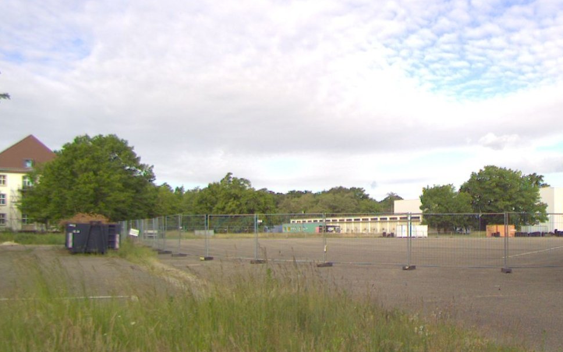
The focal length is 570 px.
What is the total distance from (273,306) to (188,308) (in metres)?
1.09

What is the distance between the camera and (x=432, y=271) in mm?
17614

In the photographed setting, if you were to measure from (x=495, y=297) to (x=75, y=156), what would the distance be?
234ft

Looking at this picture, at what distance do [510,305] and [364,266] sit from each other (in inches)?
404

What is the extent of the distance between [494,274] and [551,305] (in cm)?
668

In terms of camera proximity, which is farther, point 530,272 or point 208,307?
point 530,272

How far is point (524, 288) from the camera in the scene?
13008 millimetres

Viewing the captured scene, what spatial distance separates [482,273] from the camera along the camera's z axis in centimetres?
1680

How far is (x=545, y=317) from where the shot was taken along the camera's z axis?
345 inches

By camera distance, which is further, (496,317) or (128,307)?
(496,317)

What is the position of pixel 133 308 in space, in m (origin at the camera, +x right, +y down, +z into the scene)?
(-1.44, 1.29, 6.08)

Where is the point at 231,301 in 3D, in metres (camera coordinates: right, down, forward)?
(-0.55, 1.40, 6.77)

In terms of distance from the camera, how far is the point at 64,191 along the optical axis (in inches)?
2940

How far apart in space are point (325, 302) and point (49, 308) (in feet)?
11.8

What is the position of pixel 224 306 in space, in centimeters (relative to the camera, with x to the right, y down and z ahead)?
(-59, 138, 644)

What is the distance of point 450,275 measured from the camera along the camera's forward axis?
16495 mm

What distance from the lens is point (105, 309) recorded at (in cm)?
671

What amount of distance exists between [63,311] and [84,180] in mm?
73902

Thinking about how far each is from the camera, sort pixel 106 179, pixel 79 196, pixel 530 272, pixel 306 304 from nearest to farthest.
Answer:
pixel 306 304
pixel 530 272
pixel 79 196
pixel 106 179

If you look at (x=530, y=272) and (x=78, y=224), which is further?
(x=78, y=224)

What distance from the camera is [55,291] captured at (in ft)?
17.0

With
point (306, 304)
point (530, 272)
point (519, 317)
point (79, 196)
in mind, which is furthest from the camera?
point (79, 196)

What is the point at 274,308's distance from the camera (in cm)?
695
